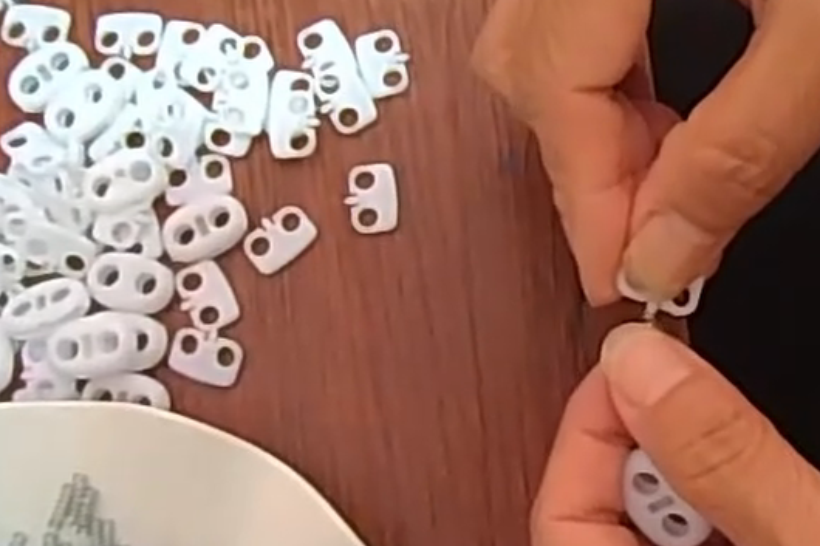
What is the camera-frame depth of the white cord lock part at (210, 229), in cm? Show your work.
Edge pixels: (162, 229), (247, 229)
Actual size across the view ≈ 2.2 cm
Apparent size = 247 − 162 = 85 px
Focal length ≈ 1080 px
Depth = focal length × actual size / apparent size = 1080 × 2.2 / 85 = 28.0 cm
